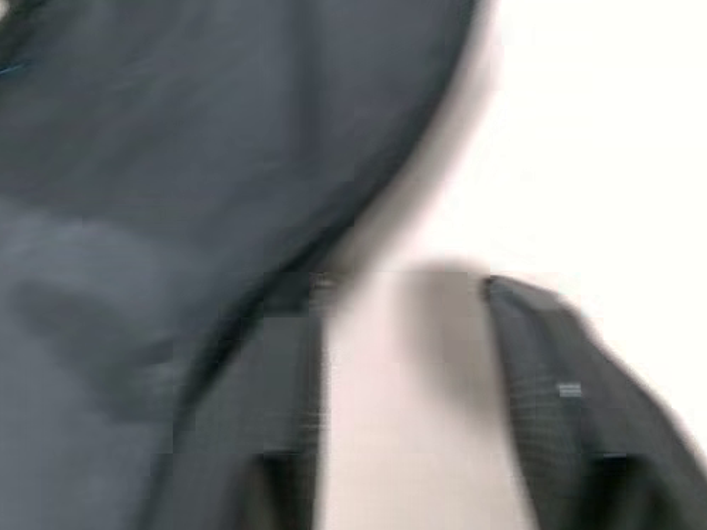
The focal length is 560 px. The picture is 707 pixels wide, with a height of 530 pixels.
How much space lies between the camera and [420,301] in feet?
0.405

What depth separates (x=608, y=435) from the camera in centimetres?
6.4

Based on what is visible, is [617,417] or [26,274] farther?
[26,274]

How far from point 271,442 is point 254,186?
3.00 inches

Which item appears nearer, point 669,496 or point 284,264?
point 669,496

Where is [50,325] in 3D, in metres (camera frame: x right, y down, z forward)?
(-0.074, 0.015, 0.136)

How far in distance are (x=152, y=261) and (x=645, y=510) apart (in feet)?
0.363

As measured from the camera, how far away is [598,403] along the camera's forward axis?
0.223 feet

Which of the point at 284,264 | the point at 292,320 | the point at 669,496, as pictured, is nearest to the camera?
the point at 669,496

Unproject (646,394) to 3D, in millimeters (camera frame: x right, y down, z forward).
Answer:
(38, 17, 72)

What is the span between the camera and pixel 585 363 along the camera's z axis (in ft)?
0.241

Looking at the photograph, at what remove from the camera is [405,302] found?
0.407 ft

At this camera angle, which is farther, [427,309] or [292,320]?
[427,309]

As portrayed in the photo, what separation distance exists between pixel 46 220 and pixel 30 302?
0.076 ft

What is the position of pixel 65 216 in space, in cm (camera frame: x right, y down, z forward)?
(-7.7, -1.3, 14.8)

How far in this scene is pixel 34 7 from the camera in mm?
195

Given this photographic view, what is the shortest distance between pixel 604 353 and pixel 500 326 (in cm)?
1.8

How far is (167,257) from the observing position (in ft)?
0.432

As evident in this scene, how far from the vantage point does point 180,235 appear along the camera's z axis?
0.432 feet

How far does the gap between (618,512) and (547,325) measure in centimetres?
2.5

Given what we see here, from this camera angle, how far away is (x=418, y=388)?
0.112 m

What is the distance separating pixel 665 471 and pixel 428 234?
7.4 centimetres

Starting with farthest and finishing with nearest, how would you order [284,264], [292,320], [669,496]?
[284,264] > [292,320] > [669,496]
